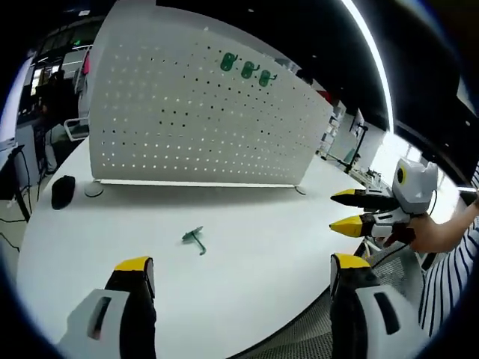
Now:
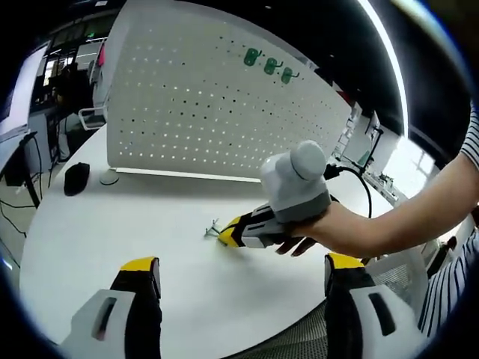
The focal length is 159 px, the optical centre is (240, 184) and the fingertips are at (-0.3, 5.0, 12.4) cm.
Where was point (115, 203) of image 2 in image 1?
[101, 215]
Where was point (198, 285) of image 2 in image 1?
[187, 289]
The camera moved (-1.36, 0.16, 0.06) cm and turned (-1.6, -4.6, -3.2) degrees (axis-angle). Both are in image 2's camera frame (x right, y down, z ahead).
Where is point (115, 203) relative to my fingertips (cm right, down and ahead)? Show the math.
Same point in image 1: (101, 215)
Lens distortion: too large to triangulate
Depth by eye ≈ 22.7 cm
Right of the camera ≈ -23.4 cm
Down from the camera ≈ 3.7 cm
Offset = (right, down, depth) − fingertips = (-23.4, 3.7, 22.7) − (-0.3, 5.0, 12.4) = (-23.1, -1.3, 10.3) cm
Is that point where the fingertips would close? no
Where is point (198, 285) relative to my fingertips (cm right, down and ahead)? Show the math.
Same point in image 1: (187, 289)
Lens distortion: too large to triangulate
Depth by eye ≈ 17.8 cm
Right of the camera ≈ -5.7 cm
Down from the camera ≈ 13.7 cm
Offset = (right, down, depth) − fingertips = (-5.7, 13.7, 17.8) − (-0.3, 5.0, 12.4) = (-5.4, 8.7, 5.4) cm
Is that point where the fingertips would close? no
